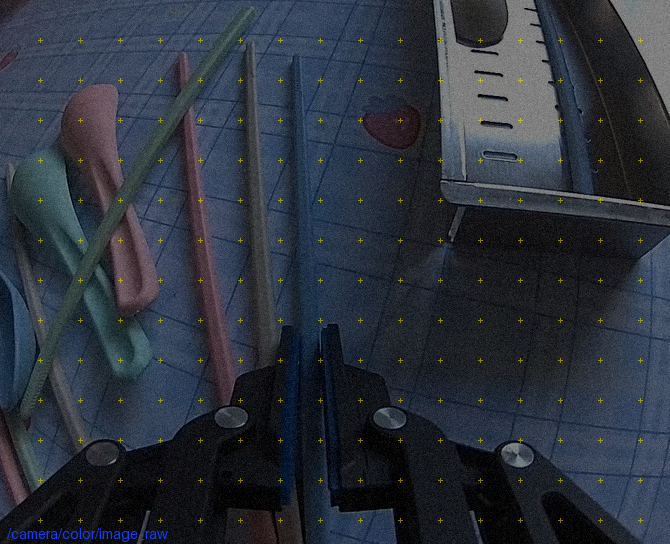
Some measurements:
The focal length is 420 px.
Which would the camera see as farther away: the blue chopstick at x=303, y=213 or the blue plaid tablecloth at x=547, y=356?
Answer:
The blue chopstick.
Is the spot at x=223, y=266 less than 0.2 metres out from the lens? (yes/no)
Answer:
Yes.
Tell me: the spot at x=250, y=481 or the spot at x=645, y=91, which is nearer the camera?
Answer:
The spot at x=250, y=481.
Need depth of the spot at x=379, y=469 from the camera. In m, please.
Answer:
0.074 metres.
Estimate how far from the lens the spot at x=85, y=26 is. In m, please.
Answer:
0.226 metres.
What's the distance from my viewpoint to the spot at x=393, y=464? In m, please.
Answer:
0.075 metres.
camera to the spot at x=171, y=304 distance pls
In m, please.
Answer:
0.145 metres.
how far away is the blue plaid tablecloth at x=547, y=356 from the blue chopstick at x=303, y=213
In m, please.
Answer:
0.101 metres.
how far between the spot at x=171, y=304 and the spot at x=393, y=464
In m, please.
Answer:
0.103 metres.
